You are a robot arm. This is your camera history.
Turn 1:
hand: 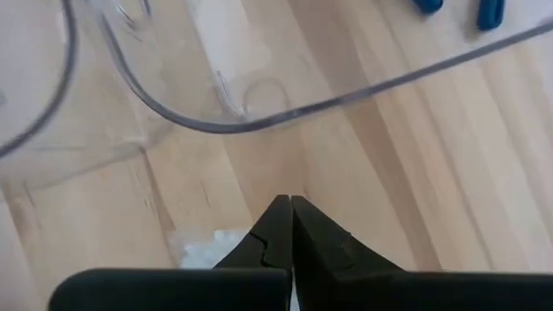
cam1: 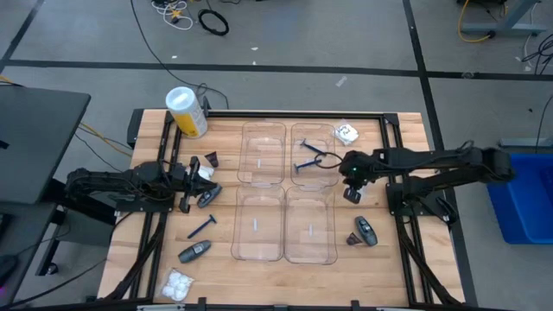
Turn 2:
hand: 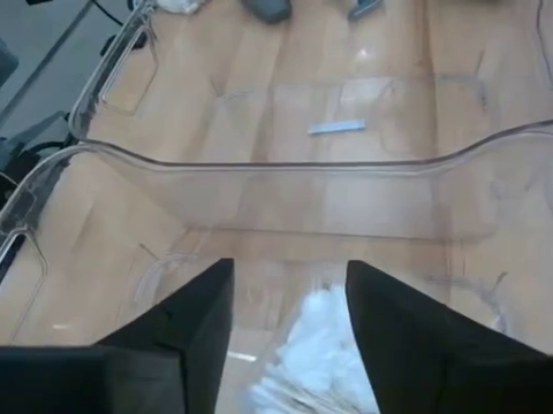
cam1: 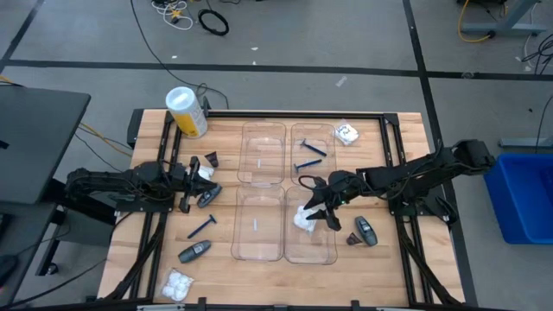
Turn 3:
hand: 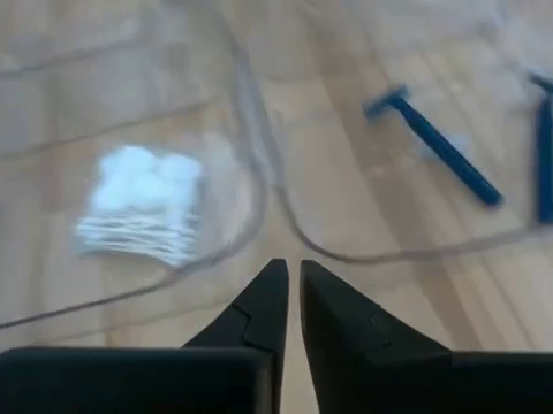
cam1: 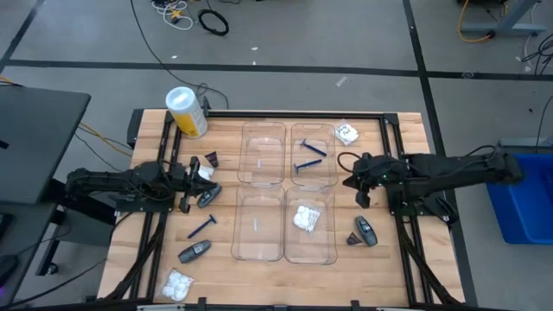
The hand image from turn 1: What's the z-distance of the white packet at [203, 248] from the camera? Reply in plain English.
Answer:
Looks like 7.1 inches.
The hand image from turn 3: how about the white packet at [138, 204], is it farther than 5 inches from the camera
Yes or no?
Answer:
Yes
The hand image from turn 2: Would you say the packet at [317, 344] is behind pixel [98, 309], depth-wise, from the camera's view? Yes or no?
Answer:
No
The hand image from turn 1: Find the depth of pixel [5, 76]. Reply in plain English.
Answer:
It's about 7.3 inches away.
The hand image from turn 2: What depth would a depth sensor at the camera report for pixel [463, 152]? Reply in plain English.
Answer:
The depth is 6.0 inches.
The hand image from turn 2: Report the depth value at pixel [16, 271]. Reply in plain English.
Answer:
Estimated at 11.9 inches.
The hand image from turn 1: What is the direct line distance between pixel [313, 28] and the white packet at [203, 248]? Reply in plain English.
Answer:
Estimated: 5.8 inches.
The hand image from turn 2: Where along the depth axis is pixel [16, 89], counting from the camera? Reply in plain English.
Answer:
It's 87.1 inches away.
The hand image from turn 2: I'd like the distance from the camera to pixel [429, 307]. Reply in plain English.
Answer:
Maybe 3.0 inches.
